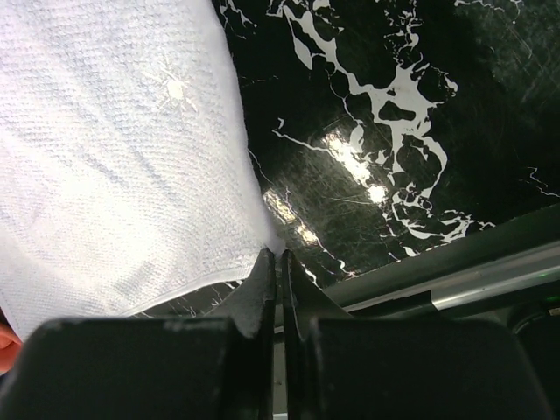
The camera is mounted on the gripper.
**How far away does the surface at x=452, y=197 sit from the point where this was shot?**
0.191 m.

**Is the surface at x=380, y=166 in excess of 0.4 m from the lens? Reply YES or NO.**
NO.

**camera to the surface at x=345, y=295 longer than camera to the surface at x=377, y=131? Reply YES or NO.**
YES.

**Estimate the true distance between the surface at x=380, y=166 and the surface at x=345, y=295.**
0.120 m.

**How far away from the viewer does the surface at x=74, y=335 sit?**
0.033 m.

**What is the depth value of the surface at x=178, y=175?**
0.237 m.

